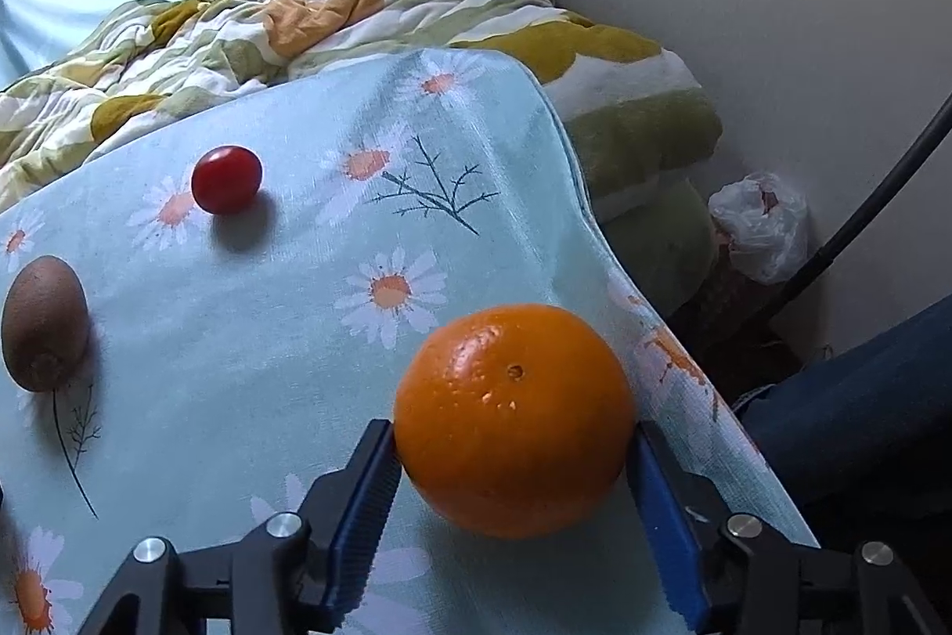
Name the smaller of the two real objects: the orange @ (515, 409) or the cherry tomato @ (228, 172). the cherry tomato
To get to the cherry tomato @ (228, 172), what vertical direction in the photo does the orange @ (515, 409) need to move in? up
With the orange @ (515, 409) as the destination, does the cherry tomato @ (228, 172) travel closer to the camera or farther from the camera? closer
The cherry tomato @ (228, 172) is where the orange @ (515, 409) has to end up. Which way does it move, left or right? left
